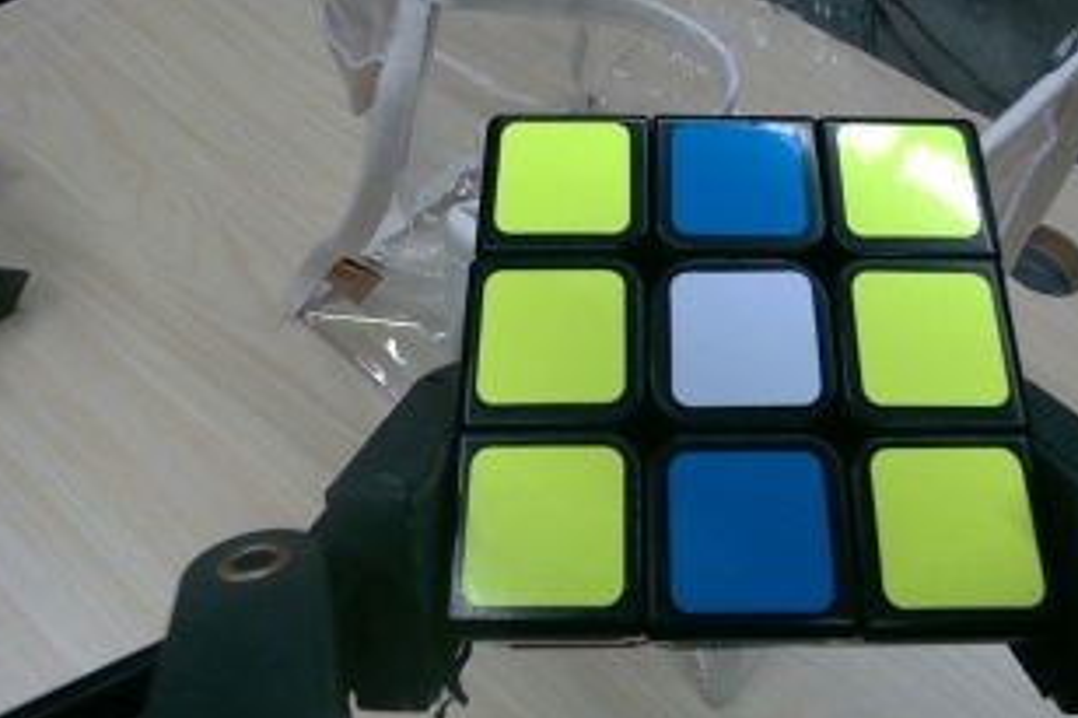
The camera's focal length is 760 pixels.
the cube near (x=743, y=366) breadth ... 60 millimeters
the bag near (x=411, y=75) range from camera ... 197 millimeters
